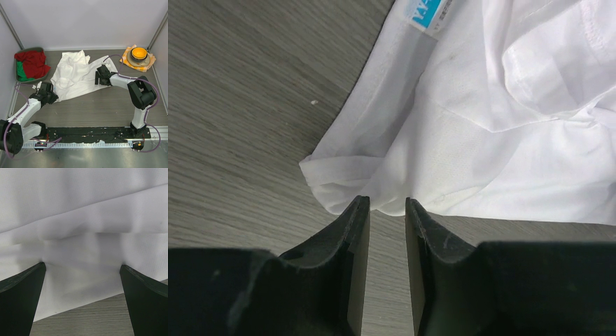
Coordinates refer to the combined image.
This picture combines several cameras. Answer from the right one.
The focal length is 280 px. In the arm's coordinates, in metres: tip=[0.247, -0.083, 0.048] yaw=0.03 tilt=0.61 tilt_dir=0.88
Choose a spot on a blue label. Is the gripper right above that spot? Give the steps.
Blue label: at (424, 10)
Where the gripper would land: (372, 185)
Offset right in the image ~ 0.037 m
Offset up in the image ~ 0.096 m
Image right, in the arm's axes = (cos(yaw), sin(yaw)) = (cos(0.03), sin(0.03)) = (1.000, 0.030)
Image up, in the arm's axes = (-sin(yaw), cos(yaw)) = (-0.030, 1.000)
Move = offset right * image right + offset up * image up = 0.037 * (1.000, 0.030) + 0.096 * (-0.030, 1.000) = (0.034, 0.097) m
Target = tip + move = (0.247, -0.083) + (0.034, 0.097) = (0.281, 0.014) m
Length of the move = sqrt(0.034**2 + 0.097**2) = 0.103 m
Lined up (within 0.02 m)? 0.103 >= 0.02, so no
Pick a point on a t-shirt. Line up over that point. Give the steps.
T-shirt: at (505, 126)
Where the gripper would land: (372, 185)
Offset right in the image ~ 0.101 m
Offset up in the image ~ 0.026 m
Image right, in the arm's axes = (cos(yaw), sin(yaw)) = (cos(0.03), sin(0.03)) = (1.000, 0.030)
Image up, in the arm's axes = (-sin(yaw), cos(yaw)) = (-0.030, 1.000)
Move = offset right * image right + offset up * image up = 0.101 * (1.000, 0.030) + 0.026 * (-0.030, 1.000) = (0.100, 0.029) m
Target = tip + move = (0.247, -0.083) + (0.100, 0.029) = (0.347, -0.054) m
Length of the move = sqrt(0.100**2 + 0.029**2) = 0.104 m
Lined up before the move (within 0.02 m)? 0.104 >= 0.02, so no
